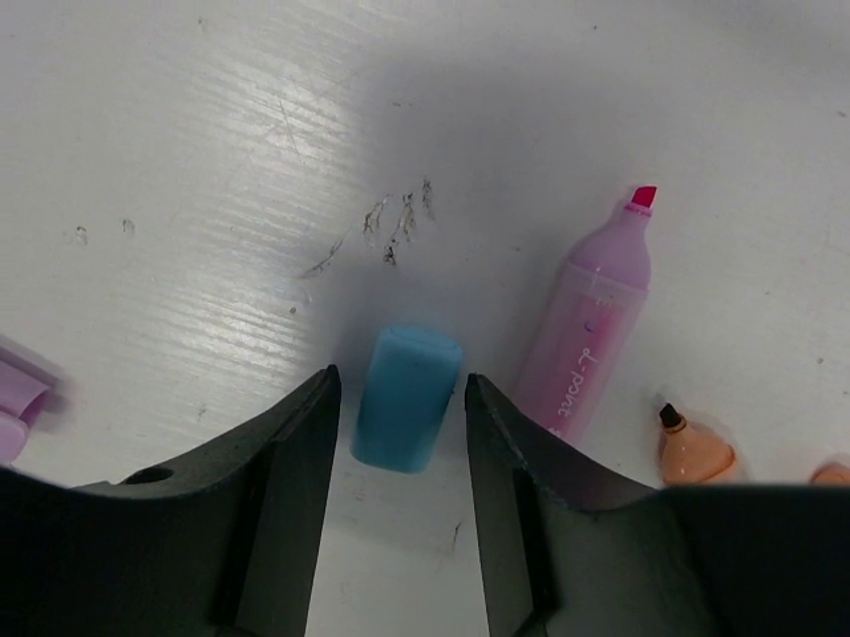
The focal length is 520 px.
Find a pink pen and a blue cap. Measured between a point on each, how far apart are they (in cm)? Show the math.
Pink pen: at (603, 285), depth ≈ 13.7 cm
Blue cap: at (415, 368), depth ≈ 14.2 cm
Difference in the image plane ≈ 5.4 cm
Depth difference = 14.2 - 13.7 = 0.5 cm
Distance = √(difference in the image plane² + depth difference²) = √(5.4² + 0.5²) = 5.4 cm
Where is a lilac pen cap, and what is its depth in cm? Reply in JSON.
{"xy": [21, 392], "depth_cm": 14.2}
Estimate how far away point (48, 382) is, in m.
0.151
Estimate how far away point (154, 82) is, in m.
0.127
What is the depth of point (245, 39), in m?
0.125
